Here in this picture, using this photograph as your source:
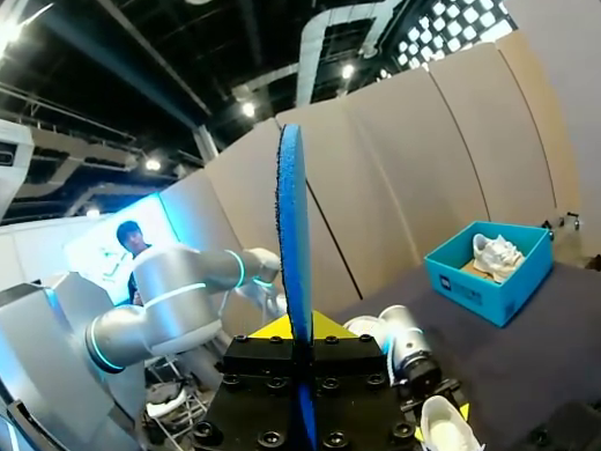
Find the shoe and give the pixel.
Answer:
(452, 430)

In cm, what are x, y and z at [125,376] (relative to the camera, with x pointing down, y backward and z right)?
(34.4, -36.5, -40.1)

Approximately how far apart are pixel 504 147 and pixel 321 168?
161.7cm

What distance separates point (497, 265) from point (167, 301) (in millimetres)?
883

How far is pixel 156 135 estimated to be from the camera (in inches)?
201.95

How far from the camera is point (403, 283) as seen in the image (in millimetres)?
956

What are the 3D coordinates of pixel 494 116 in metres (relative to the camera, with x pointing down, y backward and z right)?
(-0.909, -1.394, 1.609)

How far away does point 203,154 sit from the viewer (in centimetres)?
557.0

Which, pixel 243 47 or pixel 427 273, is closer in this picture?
pixel 427 273

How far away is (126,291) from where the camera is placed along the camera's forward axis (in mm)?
1532

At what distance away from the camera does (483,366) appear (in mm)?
378

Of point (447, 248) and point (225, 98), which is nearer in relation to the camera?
point (447, 248)

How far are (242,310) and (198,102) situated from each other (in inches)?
200.90

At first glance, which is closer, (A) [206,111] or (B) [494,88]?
(B) [494,88]

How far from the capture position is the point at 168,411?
3.820ft

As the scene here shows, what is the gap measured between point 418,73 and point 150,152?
613.1 cm

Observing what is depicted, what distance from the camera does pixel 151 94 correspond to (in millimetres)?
3615

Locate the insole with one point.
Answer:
(291, 239)

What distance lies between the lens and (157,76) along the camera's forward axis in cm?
353.7
